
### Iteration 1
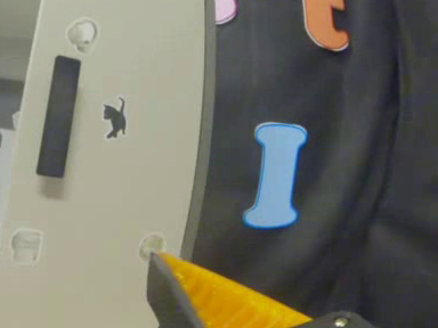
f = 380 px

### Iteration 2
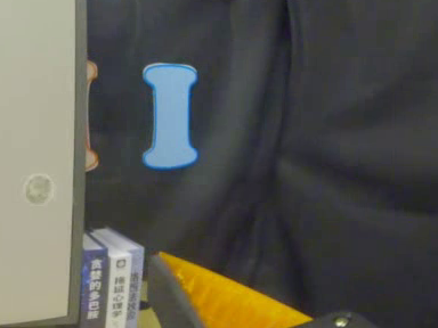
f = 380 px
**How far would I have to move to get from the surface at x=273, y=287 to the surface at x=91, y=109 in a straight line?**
0.886 m

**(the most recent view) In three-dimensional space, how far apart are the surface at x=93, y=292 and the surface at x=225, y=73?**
0.787 m

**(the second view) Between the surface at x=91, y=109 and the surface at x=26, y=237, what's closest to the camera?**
the surface at x=26, y=237

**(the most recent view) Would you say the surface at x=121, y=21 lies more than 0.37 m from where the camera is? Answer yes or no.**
yes

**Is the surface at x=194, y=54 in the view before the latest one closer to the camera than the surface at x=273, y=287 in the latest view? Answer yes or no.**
yes

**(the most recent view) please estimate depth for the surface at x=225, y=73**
1.069 m

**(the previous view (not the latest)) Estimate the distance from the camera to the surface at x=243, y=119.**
0.987 m

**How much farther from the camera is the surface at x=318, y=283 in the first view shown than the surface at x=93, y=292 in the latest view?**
0.539 m

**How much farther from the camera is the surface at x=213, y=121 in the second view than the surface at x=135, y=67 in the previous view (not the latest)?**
0.609 m

